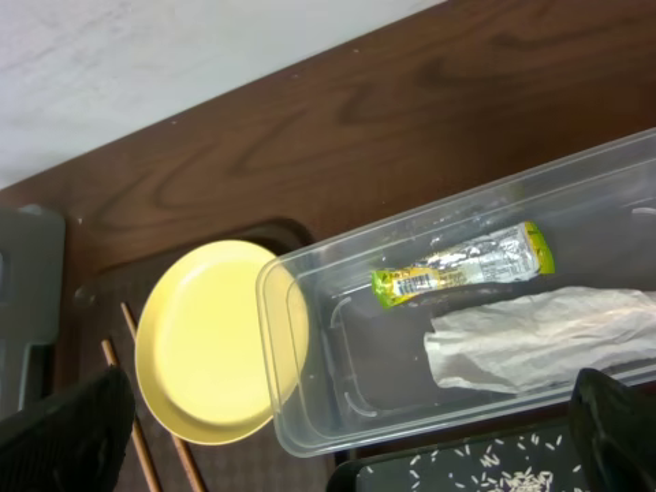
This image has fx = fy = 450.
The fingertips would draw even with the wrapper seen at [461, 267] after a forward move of 22.8 centimetres.
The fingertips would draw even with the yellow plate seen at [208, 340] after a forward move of 28.3 centimetres.
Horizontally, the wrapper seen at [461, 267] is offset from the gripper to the right.
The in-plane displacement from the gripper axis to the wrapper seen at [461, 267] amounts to 8.6 centimetres to the right and 8.5 centimetres down.
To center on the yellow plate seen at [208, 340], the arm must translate left.
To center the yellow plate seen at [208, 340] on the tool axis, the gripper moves 13.7 centimetres to the left and 19.6 centimetres down.
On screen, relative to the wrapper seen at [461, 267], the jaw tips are lower.
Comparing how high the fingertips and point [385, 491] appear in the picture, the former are higher.
